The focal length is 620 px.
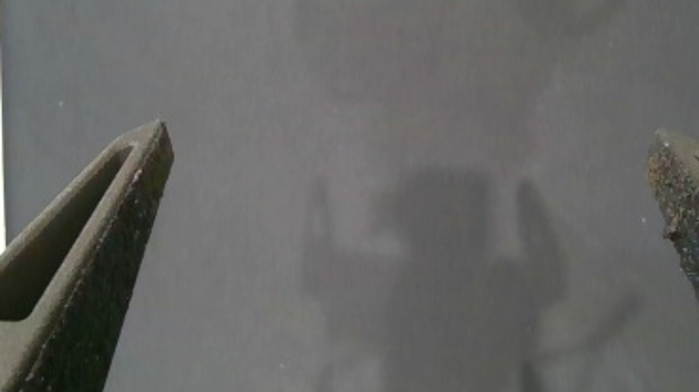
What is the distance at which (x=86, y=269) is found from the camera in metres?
0.086

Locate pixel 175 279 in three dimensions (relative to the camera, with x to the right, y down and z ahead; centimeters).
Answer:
(-9.6, 4.5, 34.3)

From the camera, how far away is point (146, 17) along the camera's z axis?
1.097 feet

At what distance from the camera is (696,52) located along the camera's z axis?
0.295 m

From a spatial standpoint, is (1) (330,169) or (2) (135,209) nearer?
(2) (135,209)

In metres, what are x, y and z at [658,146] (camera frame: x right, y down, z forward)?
(0.062, -0.010, 0.121)

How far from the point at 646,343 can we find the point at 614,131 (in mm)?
107

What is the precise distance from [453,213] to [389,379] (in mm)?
95

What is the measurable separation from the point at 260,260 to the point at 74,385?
0.252 meters

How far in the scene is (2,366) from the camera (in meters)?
0.071

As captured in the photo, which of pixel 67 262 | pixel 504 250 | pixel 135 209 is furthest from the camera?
pixel 504 250

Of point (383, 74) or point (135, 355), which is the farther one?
point (135, 355)

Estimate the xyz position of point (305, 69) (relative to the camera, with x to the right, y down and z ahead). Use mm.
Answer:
(-23, -68, 324)

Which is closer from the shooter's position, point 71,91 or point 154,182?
point 154,182

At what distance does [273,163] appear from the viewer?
1.085 feet

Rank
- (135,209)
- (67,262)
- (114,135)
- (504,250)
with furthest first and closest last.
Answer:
(114,135) > (504,250) > (135,209) > (67,262)

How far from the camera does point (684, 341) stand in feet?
1.003

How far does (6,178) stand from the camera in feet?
1.160

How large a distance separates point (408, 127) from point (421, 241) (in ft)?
0.196

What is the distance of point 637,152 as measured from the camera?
30.3cm

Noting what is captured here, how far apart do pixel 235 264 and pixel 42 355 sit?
265 millimetres

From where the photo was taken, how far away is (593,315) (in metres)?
0.312
